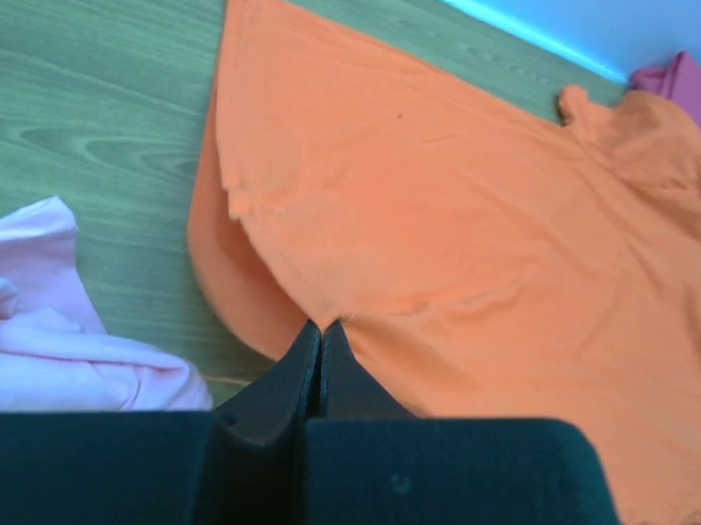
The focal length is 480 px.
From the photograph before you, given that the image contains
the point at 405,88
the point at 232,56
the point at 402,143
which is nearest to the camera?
the point at 232,56

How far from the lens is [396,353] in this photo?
0.342 meters

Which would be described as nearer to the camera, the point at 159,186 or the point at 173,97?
the point at 159,186

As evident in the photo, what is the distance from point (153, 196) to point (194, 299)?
0.075 m

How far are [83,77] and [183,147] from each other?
0.260ft

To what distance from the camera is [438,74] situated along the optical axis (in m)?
0.502

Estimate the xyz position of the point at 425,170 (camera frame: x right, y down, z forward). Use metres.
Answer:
(0.068, -0.083, 0.439)

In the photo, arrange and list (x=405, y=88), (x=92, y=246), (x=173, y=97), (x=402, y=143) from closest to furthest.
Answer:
(x=92, y=246)
(x=173, y=97)
(x=402, y=143)
(x=405, y=88)

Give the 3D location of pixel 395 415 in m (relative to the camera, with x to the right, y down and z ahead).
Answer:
(0.007, 0.025, 0.076)

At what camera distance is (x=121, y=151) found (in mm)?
316

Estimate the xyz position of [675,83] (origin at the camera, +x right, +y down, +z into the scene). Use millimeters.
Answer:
(424, -233, 629)

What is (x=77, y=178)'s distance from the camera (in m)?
0.296

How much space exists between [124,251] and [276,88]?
18.9 cm

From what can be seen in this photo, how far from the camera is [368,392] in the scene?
0.290 feet

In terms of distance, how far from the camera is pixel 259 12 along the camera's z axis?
0.423 metres

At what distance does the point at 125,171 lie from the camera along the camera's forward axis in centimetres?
31.2

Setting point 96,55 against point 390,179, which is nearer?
point 96,55

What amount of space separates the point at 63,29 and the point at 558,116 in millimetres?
518

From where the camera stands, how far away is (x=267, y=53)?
0.409 metres

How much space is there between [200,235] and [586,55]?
0.633 m

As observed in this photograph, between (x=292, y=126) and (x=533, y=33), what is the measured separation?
16.90 inches

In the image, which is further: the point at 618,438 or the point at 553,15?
the point at 553,15

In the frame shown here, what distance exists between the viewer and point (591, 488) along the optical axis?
1.19 inches
